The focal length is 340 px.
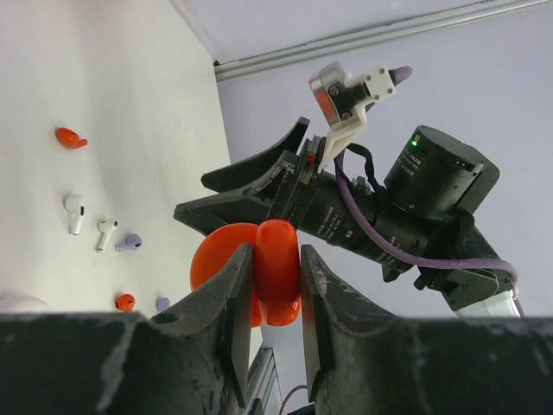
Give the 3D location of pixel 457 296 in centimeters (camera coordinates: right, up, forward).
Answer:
(15.1, -7.7, 28.7)

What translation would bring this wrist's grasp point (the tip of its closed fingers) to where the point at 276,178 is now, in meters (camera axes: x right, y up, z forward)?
(-0.002, 0.040, 0.098)

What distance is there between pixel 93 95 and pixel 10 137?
4.70 inches

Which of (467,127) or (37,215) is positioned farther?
(467,127)

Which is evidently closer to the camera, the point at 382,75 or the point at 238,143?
the point at 382,75

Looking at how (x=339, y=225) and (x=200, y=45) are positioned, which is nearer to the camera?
(x=339, y=225)

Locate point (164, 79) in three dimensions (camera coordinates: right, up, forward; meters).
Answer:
(-0.181, 0.197, 0.516)

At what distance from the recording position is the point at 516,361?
3.2cm

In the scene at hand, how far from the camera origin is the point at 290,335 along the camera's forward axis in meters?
0.868

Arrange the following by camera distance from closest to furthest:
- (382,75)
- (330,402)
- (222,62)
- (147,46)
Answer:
(330,402)
(382,75)
(147,46)
(222,62)

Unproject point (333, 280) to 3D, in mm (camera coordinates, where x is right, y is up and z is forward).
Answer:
(16, -22, 102)

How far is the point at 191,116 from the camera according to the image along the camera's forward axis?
1.972ft

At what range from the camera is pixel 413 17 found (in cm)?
79.4

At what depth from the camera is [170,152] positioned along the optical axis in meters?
0.488

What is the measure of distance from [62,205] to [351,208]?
0.230m

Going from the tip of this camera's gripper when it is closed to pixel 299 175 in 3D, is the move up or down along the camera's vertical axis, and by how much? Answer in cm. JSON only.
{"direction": "up", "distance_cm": 4.1}

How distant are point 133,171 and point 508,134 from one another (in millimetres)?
817

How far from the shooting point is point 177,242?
45.7 cm

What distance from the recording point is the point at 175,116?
532mm

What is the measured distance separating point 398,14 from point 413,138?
676mm

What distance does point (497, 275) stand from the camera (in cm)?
28.6

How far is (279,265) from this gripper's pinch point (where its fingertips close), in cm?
1.3

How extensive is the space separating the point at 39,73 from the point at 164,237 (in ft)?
0.717

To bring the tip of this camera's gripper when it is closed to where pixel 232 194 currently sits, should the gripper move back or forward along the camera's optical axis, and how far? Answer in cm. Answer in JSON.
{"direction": "forward", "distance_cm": 11.8}

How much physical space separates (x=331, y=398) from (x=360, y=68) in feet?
2.857

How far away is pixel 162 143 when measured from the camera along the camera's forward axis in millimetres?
468

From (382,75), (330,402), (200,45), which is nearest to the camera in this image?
(330,402)
